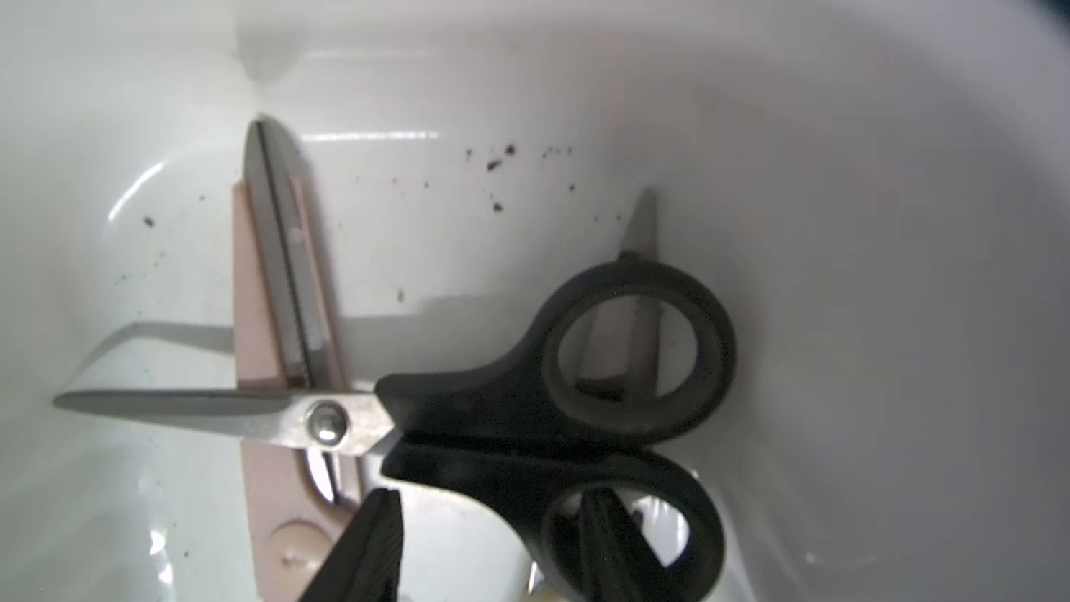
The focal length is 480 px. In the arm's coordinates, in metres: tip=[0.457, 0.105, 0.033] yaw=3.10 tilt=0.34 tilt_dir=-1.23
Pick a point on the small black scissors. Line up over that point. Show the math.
Small black scissors: pixel (518, 415)
Going straight down, the gripper lands at: (500, 481)
Gap right in the image ≈ 0.004 m
Gap up in the image ≈ 0.025 m
Image right, in the arm's axes = (cos(yaw), sin(yaw)) = (cos(3.10), sin(3.10)) = (-0.999, 0.042)
Image up, in the arm's axes = (-sin(yaw), cos(yaw)) = (-0.042, -0.999)
Move = gap right × image right + gap up × image up = 0.004 × (-0.999, 0.042) + 0.025 × (-0.042, -0.999) = (-0.005, -0.025) m
Goal = tip + move = (0.457, 0.105) + (-0.005, -0.025) = (0.452, 0.080) m
Length of the move = √((-0.005)² + (-0.025)²) = 0.025 m
Lined up to begin with (within 0.02 m)? 0.025 ≥ 0.02, so no
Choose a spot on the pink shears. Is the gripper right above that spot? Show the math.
Pink shears: pixel (250, 303)
Going straight down, the gripper lands at: (500, 481)
Gap right in the image ≈ -0.050 m
Gap up in the image ≈ 0.039 m
Image right, in the arm's axes = (cos(yaw), sin(yaw)) = (cos(3.10), sin(3.10)) = (-0.999, 0.042)
Image up, in the arm's axes = (-sin(yaw), cos(yaw)) = (-0.042, -0.999)
Move = gap right × image right + gap up × image up = -0.050 × (-0.999, 0.042) + 0.039 × (-0.042, -0.999) = (0.048, -0.041) m
Goal = tip + move = (0.457, 0.105) + (0.048, -0.041) = (0.505, 0.064) m
Length of the move = √(0.048² + (-0.041)²) = 0.063 m
Lined up (within 0.02 m)? 0.063 ≥ 0.02, so no
